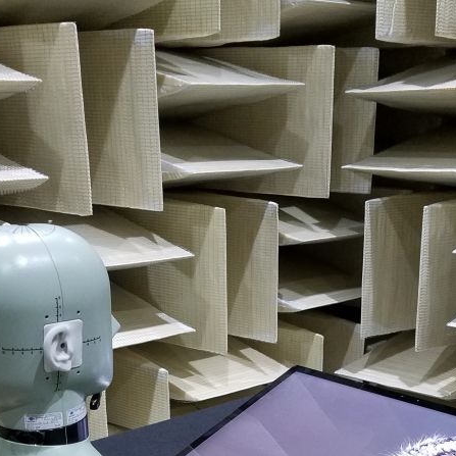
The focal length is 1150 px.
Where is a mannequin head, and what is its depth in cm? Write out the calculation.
Pixel: (31, 322)
Edges: (8, 224), (58, 426)
Apparent span = √((58 − 8)² + (426 − 224)²) = 208 px
Real span ≈ 24.5 cm
Distance from the camera = focal length × real span ÷ apparent span = 1150 × 24.5 ÷ 208 = 135.5 cm
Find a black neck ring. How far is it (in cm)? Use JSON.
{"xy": [46, 436], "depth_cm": 140.5}
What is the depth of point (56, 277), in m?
1.342
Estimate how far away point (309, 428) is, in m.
1.853
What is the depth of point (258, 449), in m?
1.850
